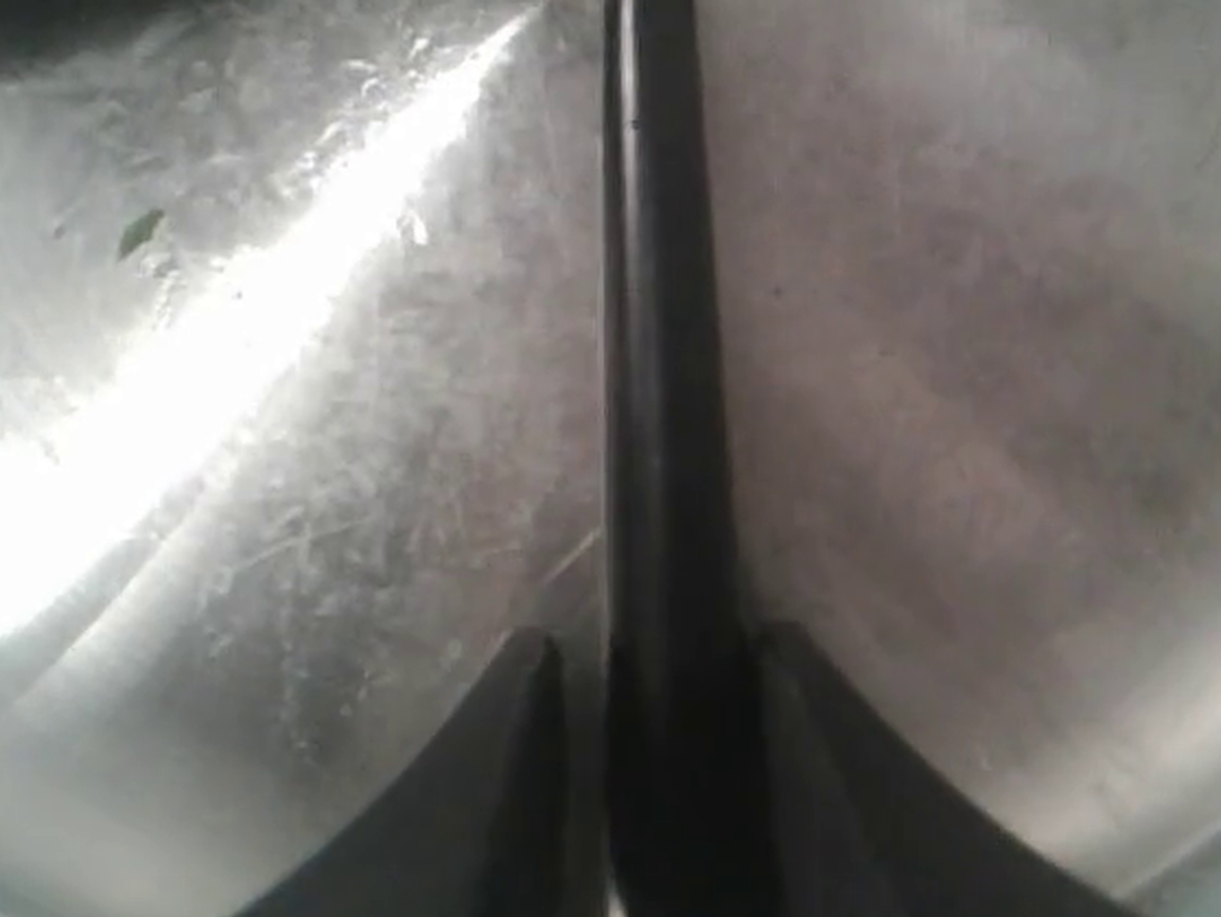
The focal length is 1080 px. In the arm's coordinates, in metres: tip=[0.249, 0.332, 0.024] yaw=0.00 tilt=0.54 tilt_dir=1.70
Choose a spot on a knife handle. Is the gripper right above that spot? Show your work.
Knife handle: at (657, 438)
Spot straight below the gripper: (657, 781)
Offset right in the image ≈ 0.000 m
Offset up in the image ≈ 0.039 m
Image right, in the arm's axes = (cos(yaw), sin(yaw)) = (cos(0.00), sin(0.00)) = (1.000, 0.000)
Image up, in the arm's axes = (-sin(yaw), cos(yaw)) = (0.000, 1.000)
Move = offset right × image right + offset up × image up = 0.000 × (1.000, 0.000) + 0.039 × (0.000, 1.000) = (0.000, 0.039) m
Target = tip + move = (0.249, 0.332) + (0.000, 0.039) = (0.249, 0.371) m
Length of the move = √(0.000² + 0.039²) = 0.039 m
Lined up (within 0.02 m)? 0.039 ≥ 0.02, so no
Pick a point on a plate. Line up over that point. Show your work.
Plate: at (996, 438)
Spot straight below the gripper: (657, 781)
Offset right in the image ≈ 0.039 m
Offset up in the image ≈ 0.039 m
Image right, in the arm's axes = (cos(yaw), sin(yaw)) = (cos(0.00), sin(0.00)) = (1.000, 0.000)
Image up, in the arm's axes = (-sin(yaw), cos(yaw)) = (0.000, 1.000)
Move = offset right × image right + offset up × image up = 0.039 × (1.000, 0.000) + 0.039 × (0.000, 1.000) = (0.039, 0.039) m
Target = tip + move = (0.249, 0.332) + (0.039, 0.039) = (0.288, 0.371) m
Length of the move = √(0.039² + 0.039²) = 0.055 m
Lined up before the move (within 0.02 m)? 0.055 ≥ 0.02, so no
